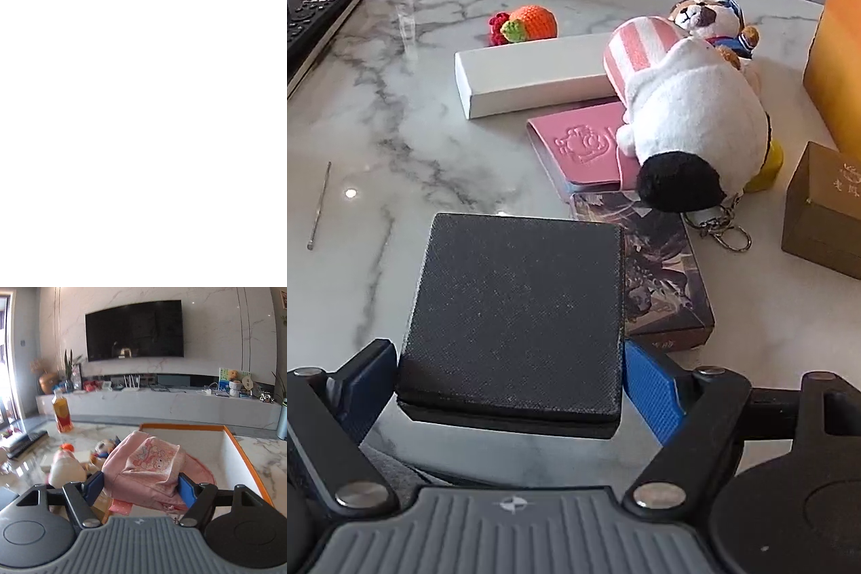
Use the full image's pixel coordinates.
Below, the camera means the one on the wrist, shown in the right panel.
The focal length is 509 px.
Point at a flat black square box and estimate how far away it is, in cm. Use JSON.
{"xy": [517, 302], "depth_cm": 14.6}
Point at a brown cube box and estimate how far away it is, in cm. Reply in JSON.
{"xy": [835, 211], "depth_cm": 22.8}
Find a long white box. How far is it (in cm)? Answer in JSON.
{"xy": [537, 76], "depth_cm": 33.1}
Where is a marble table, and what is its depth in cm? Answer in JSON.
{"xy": [390, 125], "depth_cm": 34.4}
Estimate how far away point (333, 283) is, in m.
0.258
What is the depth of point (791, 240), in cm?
25.5
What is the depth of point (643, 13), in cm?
45.8
